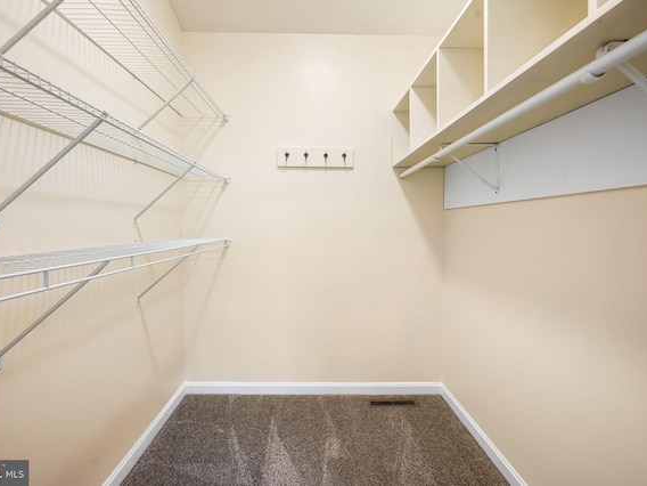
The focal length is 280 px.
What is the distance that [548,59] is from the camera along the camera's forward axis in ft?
2.31

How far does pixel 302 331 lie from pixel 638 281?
1.55m

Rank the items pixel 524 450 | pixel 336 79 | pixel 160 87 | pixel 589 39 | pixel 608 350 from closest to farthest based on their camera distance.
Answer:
pixel 589 39 < pixel 608 350 < pixel 524 450 < pixel 160 87 < pixel 336 79

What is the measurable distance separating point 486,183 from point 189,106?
1803mm

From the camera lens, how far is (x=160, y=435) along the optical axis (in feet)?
4.81

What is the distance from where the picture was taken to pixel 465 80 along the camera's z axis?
1.22m

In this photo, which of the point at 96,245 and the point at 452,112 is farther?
the point at 452,112

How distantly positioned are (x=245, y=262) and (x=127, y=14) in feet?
4.39

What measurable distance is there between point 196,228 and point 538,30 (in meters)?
1.87

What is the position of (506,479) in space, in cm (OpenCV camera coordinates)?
(82, 107, 128)

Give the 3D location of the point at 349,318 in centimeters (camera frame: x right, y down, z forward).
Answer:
(17, 51, 187)

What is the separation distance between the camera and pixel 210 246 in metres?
1.79

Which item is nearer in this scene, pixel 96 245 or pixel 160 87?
pixel 96 245

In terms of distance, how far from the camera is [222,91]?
1796 mm

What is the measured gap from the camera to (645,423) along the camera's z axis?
78 cm

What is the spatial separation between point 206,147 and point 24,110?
1.10m

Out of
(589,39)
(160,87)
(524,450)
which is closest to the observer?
(589,39)

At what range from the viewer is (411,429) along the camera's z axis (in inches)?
61.5

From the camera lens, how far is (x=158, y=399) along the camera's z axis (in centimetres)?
152

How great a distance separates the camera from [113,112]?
1.11 m

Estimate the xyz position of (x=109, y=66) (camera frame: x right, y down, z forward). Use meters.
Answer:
(-0.88, -0.73, 1.11)

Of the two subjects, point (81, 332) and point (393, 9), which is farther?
point (393, 9)

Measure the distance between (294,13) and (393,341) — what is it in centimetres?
216
